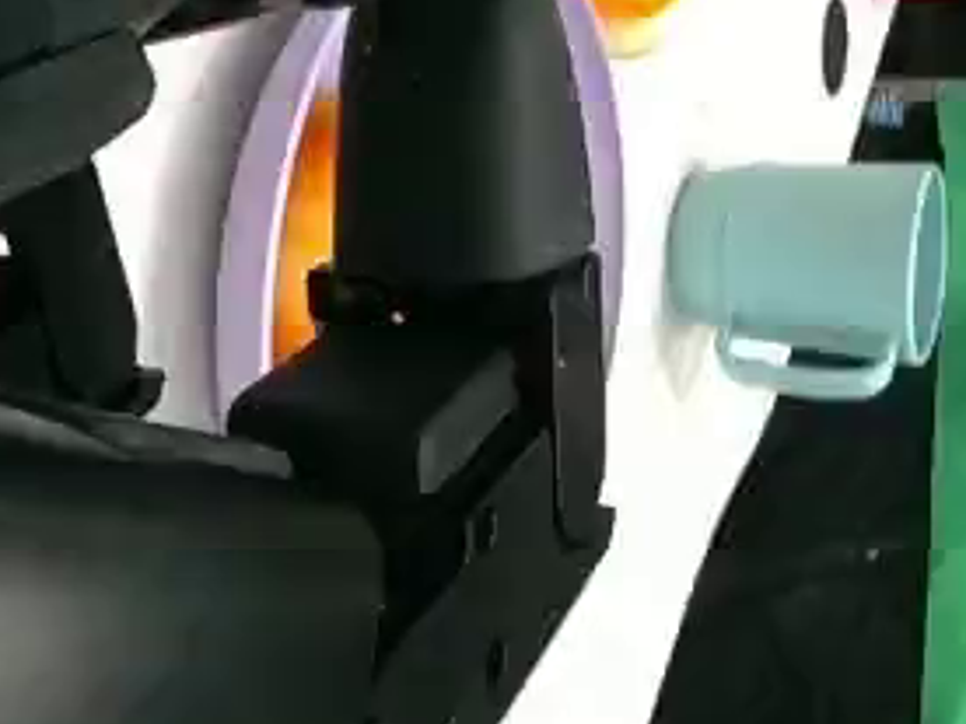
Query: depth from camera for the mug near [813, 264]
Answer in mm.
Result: 529 millimetres
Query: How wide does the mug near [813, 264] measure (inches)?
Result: 4.5 inches
